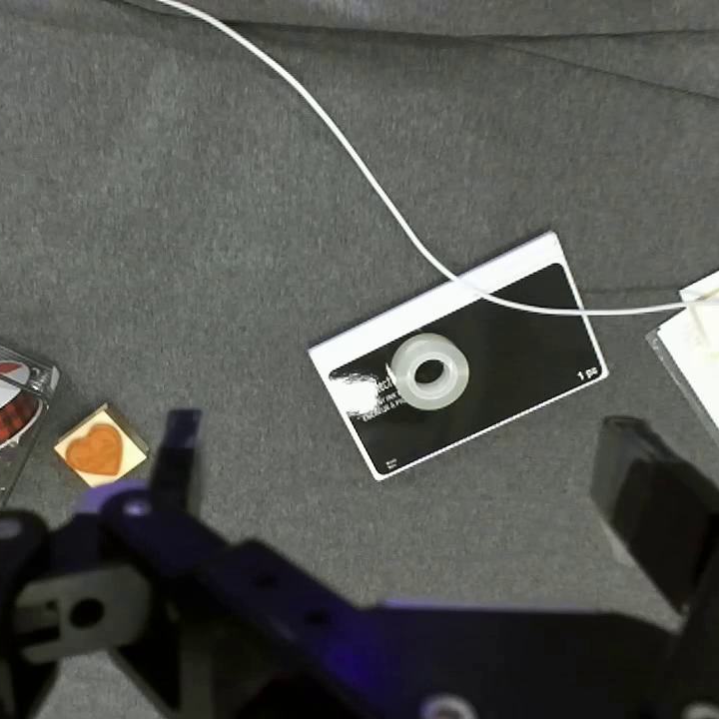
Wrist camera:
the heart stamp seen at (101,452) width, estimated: 5 cm
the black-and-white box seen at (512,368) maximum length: 19 cm
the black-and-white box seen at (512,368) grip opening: 12 cm
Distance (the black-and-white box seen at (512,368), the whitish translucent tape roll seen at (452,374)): 5 cm
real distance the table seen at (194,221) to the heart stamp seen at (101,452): 19 cm
